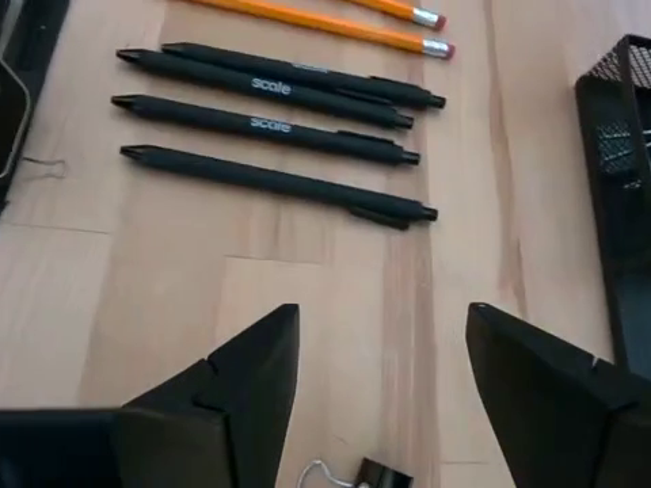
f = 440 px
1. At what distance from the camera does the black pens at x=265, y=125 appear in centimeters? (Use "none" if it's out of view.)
About 20.4 centimeters from the camera.
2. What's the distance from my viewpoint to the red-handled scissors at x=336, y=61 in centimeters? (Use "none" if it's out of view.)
none
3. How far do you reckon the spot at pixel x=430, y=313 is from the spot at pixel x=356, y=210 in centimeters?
That's roughly 5.8 centimeters.
